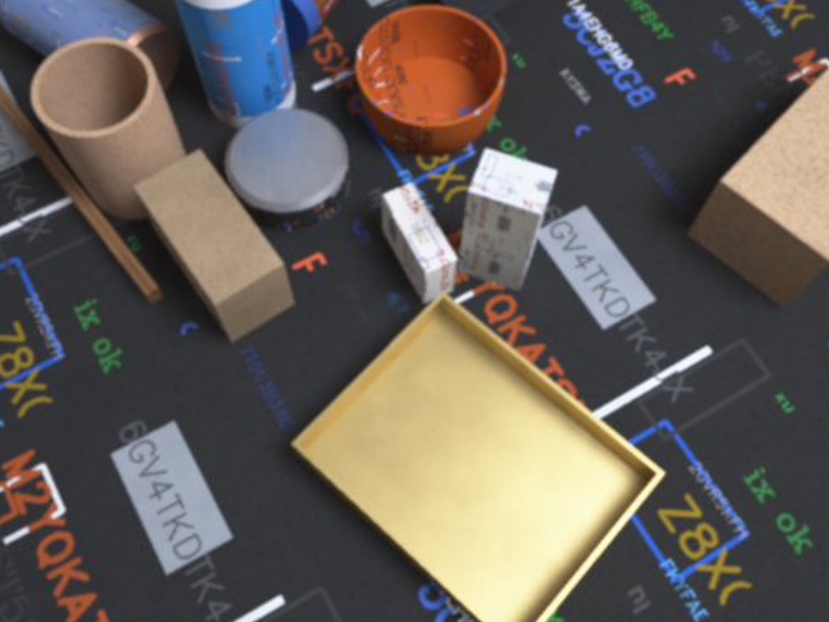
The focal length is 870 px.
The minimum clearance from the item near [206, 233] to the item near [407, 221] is 7.9 cm.
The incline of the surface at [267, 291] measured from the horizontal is 90°.
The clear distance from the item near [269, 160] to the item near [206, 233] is 0.8 cm.
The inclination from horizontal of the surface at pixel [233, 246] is 0°.
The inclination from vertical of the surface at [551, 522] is 90°.
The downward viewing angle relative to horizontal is 66°.
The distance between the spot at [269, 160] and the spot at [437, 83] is 15.3 cm.
